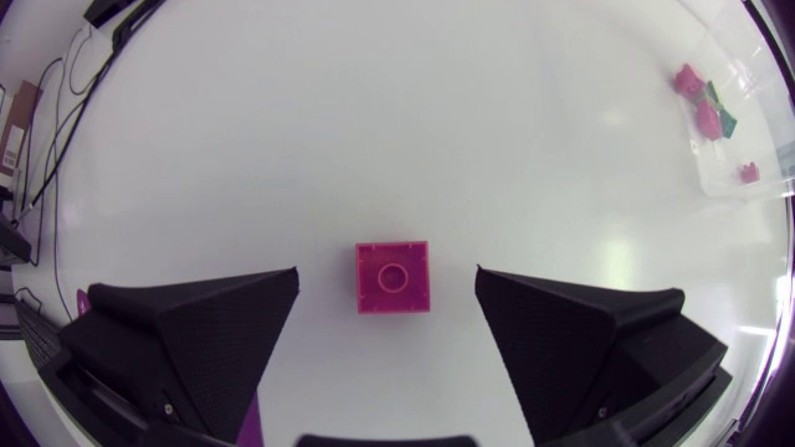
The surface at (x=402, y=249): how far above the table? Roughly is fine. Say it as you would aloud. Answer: nineteen millimetres
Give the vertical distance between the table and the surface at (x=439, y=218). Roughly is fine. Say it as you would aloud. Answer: zero millimetres
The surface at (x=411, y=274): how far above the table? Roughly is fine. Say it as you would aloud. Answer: nineteen millimetres
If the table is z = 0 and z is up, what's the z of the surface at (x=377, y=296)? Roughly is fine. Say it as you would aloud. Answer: twenty millimetres
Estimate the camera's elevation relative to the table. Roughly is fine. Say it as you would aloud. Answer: one hundred forty-five millimetres
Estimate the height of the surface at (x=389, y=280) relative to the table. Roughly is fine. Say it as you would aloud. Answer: nineteen millimetres
